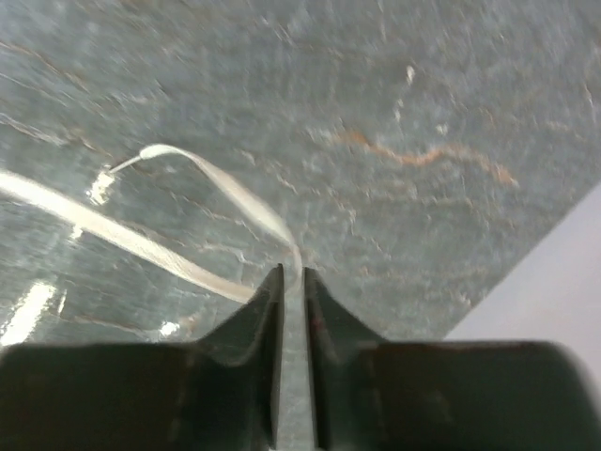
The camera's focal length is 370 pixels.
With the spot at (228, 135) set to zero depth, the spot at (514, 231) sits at 123 millimetres.
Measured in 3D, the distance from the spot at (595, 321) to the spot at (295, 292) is 273 millimetres.
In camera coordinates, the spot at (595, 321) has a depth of 322 millimetres.
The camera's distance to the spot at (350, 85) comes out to 209 millimetres.
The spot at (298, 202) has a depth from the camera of 236 millimetres.
